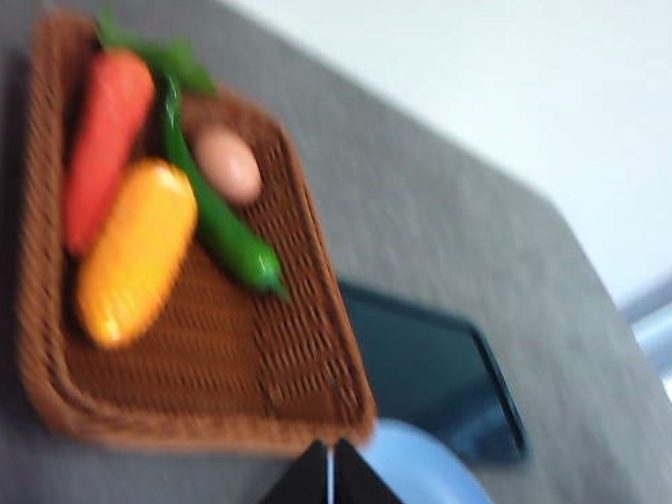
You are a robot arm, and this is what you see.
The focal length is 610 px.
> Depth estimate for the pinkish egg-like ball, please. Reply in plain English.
Somewhere near 448 millimeters.
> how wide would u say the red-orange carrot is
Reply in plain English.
My estimate is 32 millimeters.
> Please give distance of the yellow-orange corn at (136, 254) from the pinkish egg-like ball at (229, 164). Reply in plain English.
Roughly 151 millimeters.
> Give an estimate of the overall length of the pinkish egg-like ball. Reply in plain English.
Around 70 millimeters long.
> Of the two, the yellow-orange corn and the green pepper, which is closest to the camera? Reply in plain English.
The yellow-orange corn is in front.
